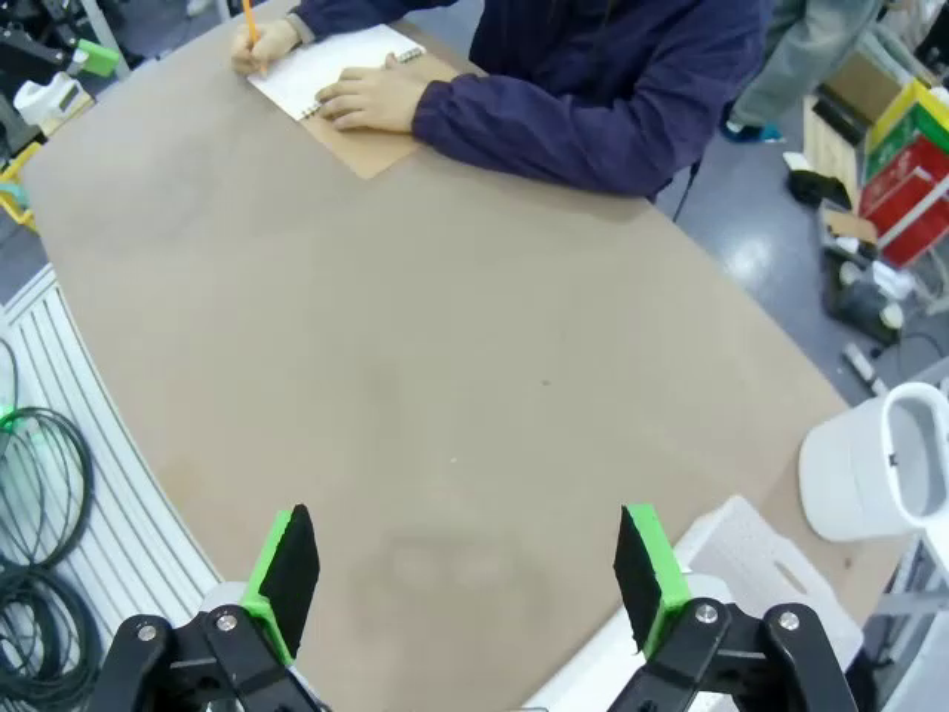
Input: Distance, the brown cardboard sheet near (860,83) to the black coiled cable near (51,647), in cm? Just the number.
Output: 333.1
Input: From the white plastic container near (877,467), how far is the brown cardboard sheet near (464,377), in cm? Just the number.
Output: 38.6
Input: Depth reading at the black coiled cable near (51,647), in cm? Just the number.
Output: 47.2
